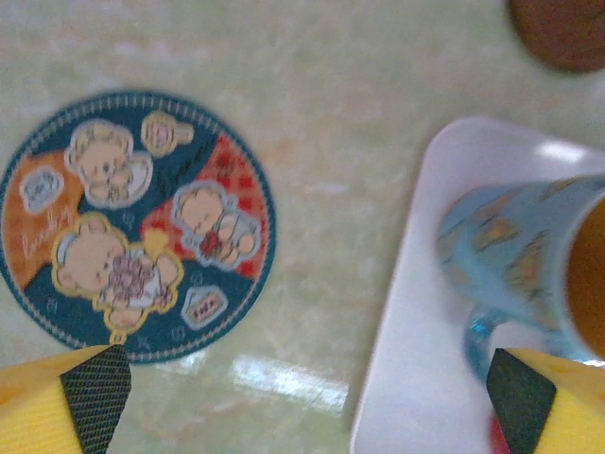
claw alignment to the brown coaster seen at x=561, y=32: Right by 6.9 inches / up by 2.6 inches
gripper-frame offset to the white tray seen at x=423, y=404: Right by 3.3 inches / down by 6.8 inches / forward by 4.1 inches
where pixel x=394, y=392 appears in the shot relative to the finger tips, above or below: Below
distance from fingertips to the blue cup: 5.4 inches
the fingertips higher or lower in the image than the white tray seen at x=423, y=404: Higher
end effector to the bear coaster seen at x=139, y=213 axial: 5.9 inches
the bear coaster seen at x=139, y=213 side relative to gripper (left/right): Left
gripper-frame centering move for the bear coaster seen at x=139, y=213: Left by 4.4 inches / down by 1.6 inches
